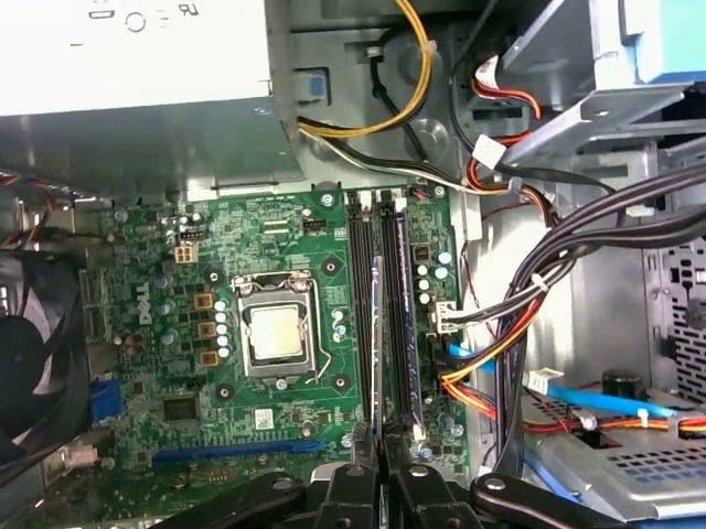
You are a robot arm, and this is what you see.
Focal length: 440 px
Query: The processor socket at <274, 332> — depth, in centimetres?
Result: 27.7 centimetres.
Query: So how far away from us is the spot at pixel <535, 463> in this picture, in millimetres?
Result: 229 millimetres.
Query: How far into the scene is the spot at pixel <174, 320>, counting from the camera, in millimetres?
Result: 281 millimetres.
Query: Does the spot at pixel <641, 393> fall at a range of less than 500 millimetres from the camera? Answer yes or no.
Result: Yes.
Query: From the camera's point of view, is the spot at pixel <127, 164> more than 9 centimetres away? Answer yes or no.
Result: Yes.
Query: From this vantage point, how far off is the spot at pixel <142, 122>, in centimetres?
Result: 15.5 centimetres.
